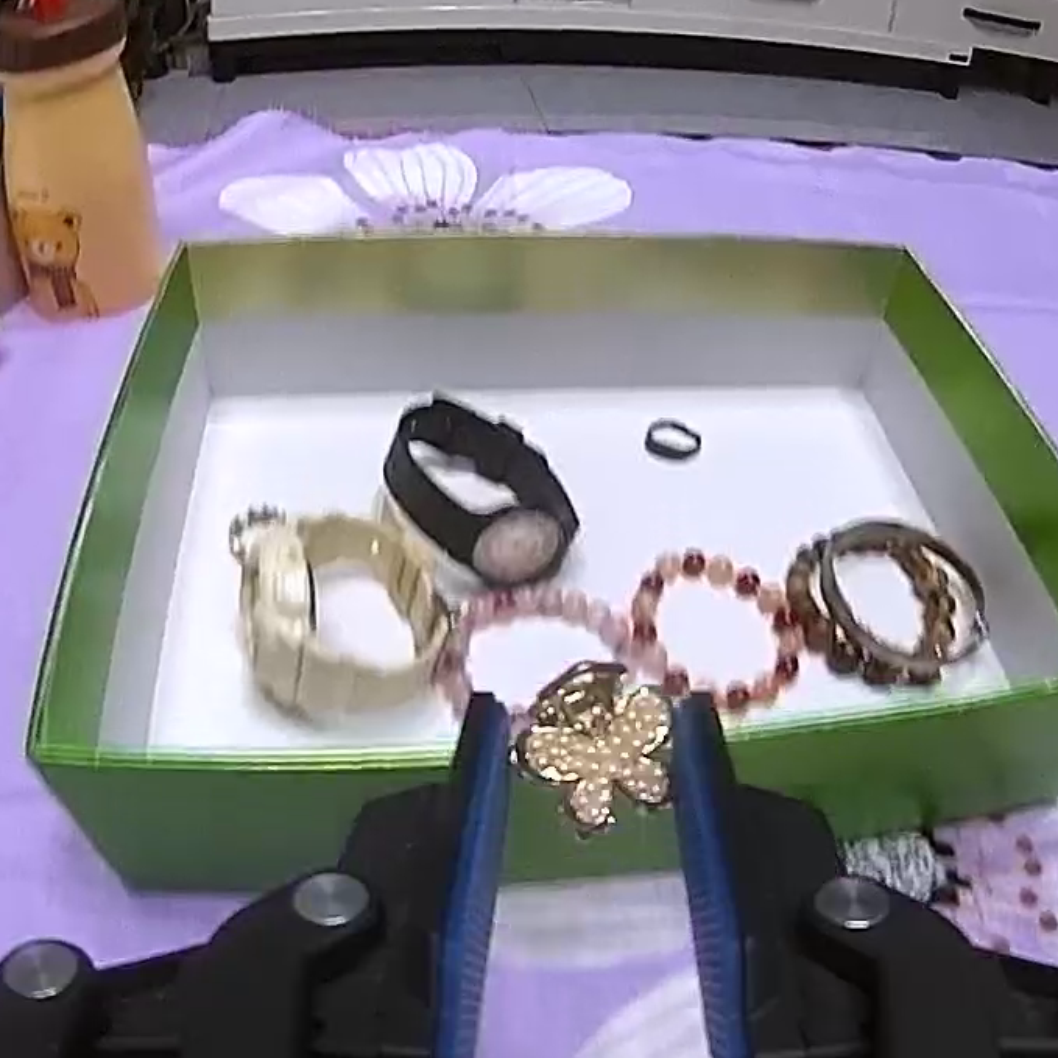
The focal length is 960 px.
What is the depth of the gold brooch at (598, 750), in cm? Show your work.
Real size: about 1.9 cm
Edge pixels: (555, 790), (662, 692)
Size in the image = sqrt((662 - 555)^2 + (790 - 692)^2) = 145 px
Depth = focal length * real size / size in the image = 960 * 1.9 / 145 = 12.6 cm
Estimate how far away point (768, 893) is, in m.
0.083
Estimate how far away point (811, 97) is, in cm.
188.9
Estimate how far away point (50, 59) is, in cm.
31.3
